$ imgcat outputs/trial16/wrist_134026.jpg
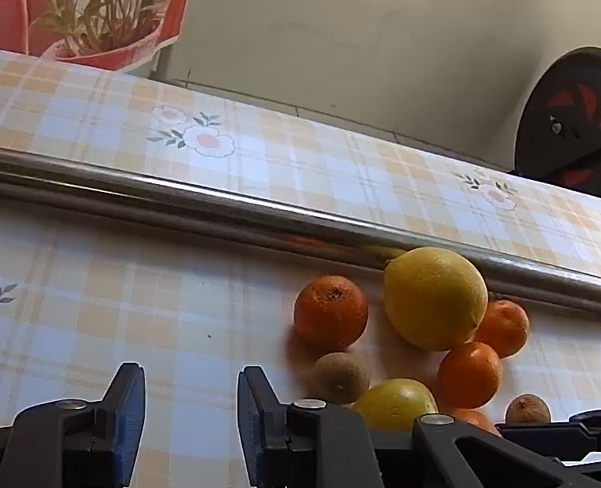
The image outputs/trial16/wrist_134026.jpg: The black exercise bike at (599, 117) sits 122.2cm from the camera.
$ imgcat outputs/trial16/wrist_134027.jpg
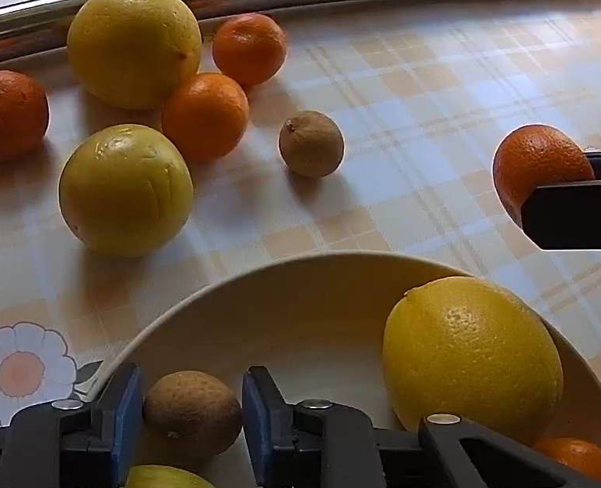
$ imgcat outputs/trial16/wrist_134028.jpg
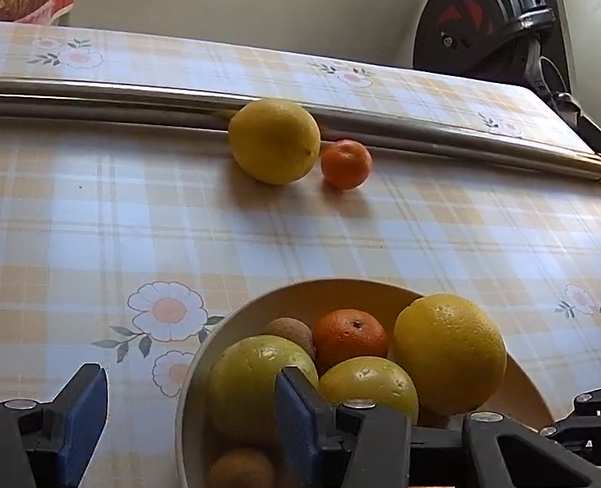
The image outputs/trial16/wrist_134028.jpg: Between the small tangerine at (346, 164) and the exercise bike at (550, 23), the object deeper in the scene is the exercise bike.
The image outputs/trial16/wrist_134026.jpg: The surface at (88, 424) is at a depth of 10.0cm.
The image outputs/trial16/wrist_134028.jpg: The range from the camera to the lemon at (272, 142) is 36.2cm.
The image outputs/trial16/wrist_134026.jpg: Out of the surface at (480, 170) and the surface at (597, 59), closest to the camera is the surface at (480, 170).
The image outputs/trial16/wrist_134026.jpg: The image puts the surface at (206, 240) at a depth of 33.6cm.
